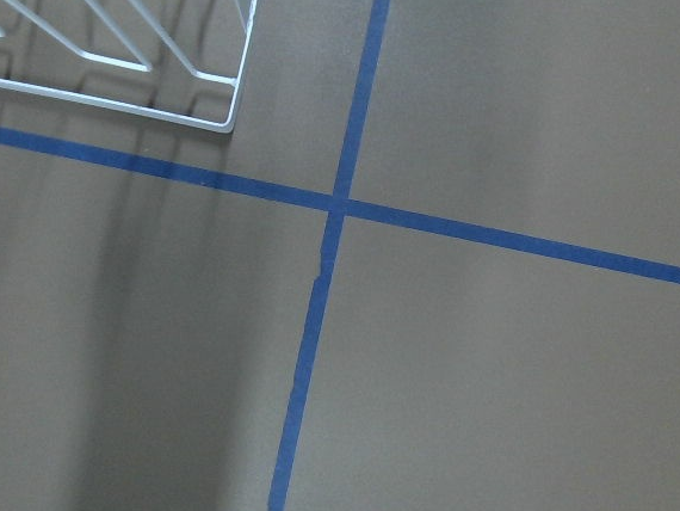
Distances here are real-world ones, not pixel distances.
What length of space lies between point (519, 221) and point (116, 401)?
0.262 meters

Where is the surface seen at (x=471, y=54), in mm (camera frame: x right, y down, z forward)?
(80, -122, 335)

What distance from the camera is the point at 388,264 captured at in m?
0.330

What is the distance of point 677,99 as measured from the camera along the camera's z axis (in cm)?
34.0

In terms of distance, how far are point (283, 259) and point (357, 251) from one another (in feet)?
0.146

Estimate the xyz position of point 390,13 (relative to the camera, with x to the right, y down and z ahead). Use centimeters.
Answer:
(3.1, -14.6, 33.3)

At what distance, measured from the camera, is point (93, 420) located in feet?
1.052

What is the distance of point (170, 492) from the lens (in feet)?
1.056

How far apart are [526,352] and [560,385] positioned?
0.028 m

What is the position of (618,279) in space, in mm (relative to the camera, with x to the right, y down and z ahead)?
(169, 15, 336)

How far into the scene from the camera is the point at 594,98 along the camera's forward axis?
33.8 centimetres

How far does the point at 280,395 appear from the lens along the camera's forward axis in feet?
1.069

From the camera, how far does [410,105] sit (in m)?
0.332

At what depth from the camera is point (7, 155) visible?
12.63 inches

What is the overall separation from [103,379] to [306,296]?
128 mm

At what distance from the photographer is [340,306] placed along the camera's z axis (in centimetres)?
32.9

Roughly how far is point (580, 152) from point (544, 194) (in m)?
0.034

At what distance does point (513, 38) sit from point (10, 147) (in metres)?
0.307
